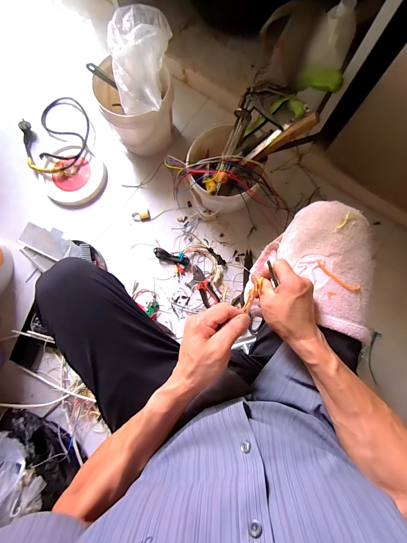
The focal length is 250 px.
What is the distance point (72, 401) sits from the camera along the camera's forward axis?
2.483 feet

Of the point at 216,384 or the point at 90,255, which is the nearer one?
the point at 216,384

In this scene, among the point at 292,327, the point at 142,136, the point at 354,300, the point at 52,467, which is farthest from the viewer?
the point at 142,136

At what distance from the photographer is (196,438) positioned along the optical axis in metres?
0.30

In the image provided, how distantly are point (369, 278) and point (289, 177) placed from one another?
1.858ft

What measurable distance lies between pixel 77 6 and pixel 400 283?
1.91 meters

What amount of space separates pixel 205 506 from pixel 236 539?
34mm

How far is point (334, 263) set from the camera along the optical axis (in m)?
0.40

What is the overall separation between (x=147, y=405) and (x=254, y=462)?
0.14 metres

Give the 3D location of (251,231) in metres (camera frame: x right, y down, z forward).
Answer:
(0.163, -0.136, 0.841)

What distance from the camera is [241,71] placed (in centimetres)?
83.8

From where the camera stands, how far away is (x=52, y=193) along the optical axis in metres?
0.88

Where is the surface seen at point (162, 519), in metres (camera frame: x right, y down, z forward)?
(-0.034, 0.208, 0.209)

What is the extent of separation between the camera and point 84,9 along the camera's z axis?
1.27m

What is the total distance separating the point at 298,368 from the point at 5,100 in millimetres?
1800

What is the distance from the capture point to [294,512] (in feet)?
0.67

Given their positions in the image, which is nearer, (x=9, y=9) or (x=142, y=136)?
(x=142, y=136)

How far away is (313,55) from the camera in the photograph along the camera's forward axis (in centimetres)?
66.9

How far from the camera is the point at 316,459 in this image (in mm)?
258

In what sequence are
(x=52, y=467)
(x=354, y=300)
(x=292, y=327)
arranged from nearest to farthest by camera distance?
(x=292, y=327) < (x=354, y=300) < (x=52, y=467)

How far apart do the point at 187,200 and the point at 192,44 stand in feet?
1.85

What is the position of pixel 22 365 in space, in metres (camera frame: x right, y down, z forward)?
(-0.557, 0.288, 0.765)
